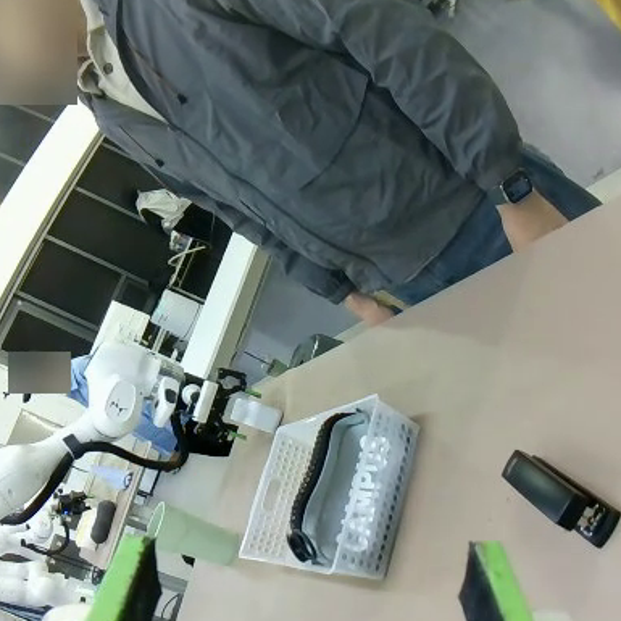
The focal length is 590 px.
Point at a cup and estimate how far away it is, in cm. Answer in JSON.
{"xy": [191, 537], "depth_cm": 99.6}
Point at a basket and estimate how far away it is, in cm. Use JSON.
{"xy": [358, 492], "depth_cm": 66.4}
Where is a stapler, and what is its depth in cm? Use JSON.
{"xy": [560, 499], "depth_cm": 39.6}
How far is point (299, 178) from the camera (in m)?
0.710
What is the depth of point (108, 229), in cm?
534.8
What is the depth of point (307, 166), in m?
0.694
